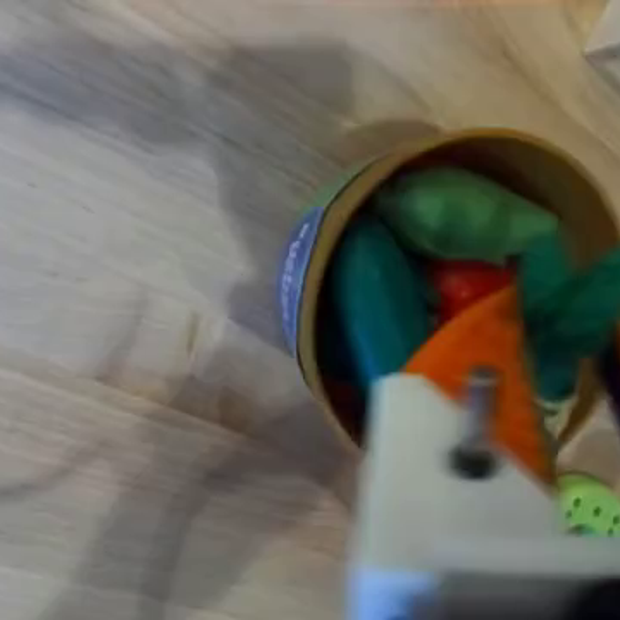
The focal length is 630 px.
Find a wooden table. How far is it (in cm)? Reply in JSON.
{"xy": [47, 293], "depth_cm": 25.9}
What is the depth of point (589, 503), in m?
0.383
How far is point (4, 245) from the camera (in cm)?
25.0
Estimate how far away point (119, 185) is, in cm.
26.2
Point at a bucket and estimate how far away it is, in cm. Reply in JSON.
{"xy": [307, 285], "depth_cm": 20.5}
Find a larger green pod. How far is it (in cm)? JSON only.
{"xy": [462, 212], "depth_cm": 23.8}
